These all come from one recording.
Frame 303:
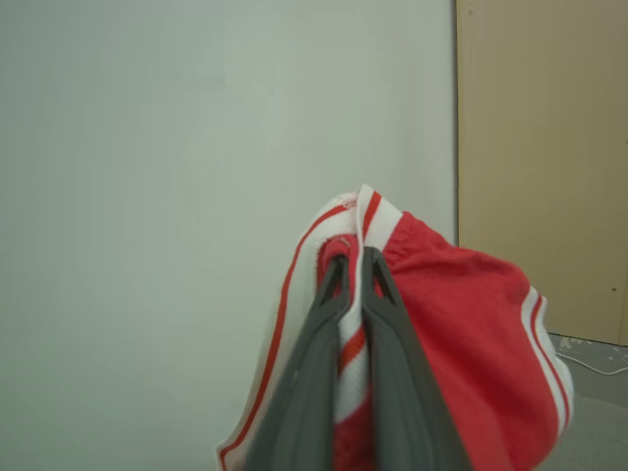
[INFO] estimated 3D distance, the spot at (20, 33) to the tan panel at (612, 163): 107.6 centimetres
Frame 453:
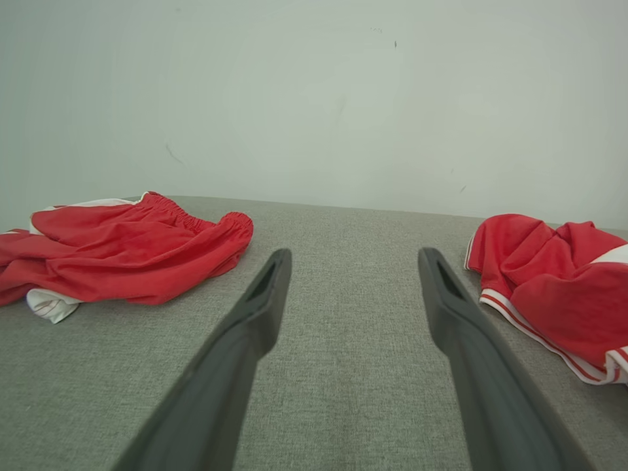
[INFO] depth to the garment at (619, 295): 18.6 centimetres
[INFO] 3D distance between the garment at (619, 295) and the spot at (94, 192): 78.8 centimetres
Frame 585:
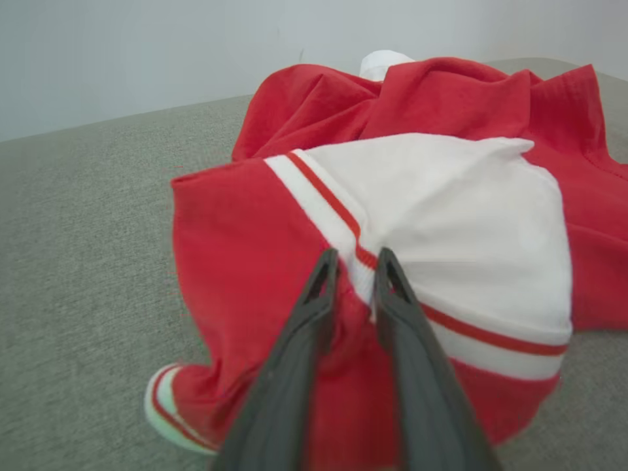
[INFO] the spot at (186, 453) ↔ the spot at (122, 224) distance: 12.4 centimetres
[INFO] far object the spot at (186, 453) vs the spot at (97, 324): The spot at (97, 324)
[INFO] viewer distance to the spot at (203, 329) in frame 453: 24.2 centimetres
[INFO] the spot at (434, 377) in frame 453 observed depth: 21.0 centimetres
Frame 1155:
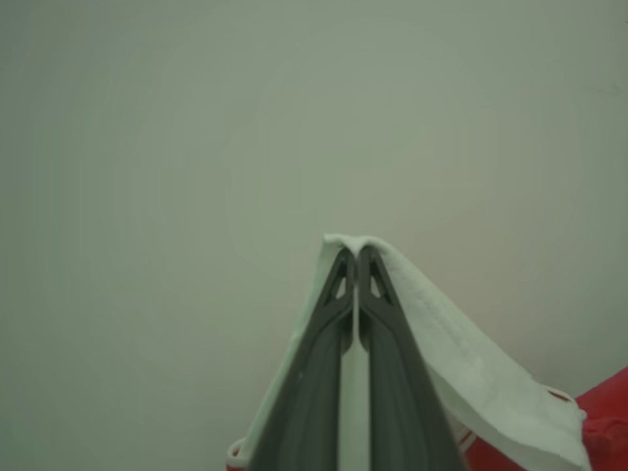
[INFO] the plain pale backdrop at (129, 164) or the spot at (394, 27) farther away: The spot at (394, 27)
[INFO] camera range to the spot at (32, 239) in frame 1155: 27.5 centimetres
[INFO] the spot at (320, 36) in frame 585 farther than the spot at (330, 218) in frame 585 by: 38.7 centimetres
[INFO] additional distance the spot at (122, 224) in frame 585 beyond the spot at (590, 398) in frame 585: 6.4 centimetres
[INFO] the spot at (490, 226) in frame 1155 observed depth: 39.6 centimetres
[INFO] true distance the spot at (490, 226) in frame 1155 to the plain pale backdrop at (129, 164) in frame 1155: 40.7 centimetres
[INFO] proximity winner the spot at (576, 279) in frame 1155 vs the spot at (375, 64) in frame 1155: The spot at (375, 64) in frame 1155
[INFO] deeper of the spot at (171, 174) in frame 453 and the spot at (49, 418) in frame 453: The spot at (171, 174) in frame 453
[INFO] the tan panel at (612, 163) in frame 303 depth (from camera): 69.0 centimetres
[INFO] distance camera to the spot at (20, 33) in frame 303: 29.8 centimetres
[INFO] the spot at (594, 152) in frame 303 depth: 70.8 centimetres
